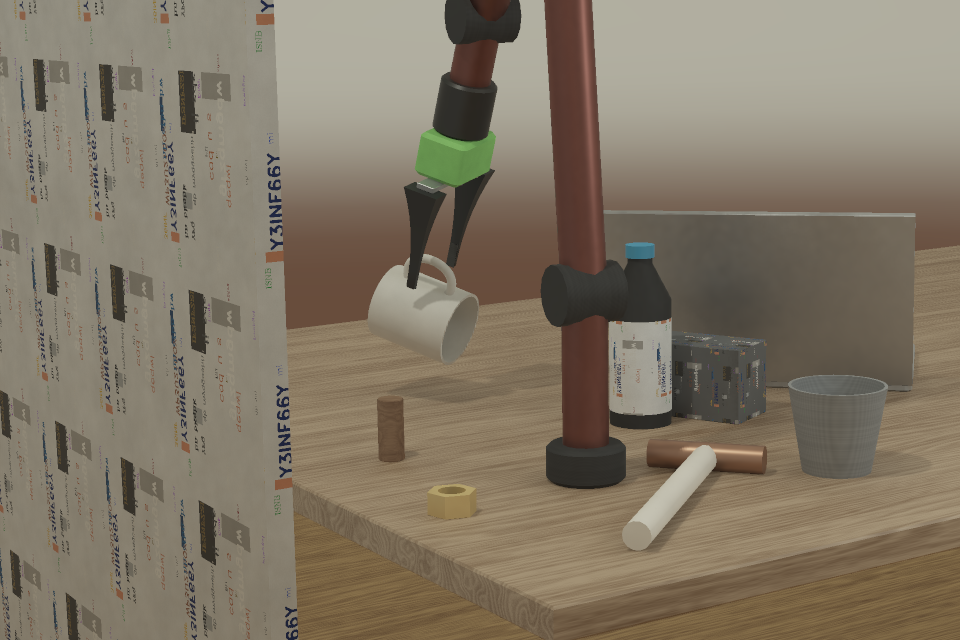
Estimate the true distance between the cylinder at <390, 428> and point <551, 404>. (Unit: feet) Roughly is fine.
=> 1 foot
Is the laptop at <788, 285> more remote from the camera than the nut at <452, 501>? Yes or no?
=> Yes
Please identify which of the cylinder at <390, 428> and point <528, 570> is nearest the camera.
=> Point <528, 570>
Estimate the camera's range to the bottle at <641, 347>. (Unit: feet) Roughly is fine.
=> 6 feet
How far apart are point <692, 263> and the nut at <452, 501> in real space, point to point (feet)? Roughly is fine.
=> 2 feet
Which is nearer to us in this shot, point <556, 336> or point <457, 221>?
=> Point <457, 221>
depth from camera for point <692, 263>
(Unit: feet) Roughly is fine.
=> 7 feet
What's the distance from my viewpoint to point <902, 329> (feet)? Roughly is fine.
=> 7 feet
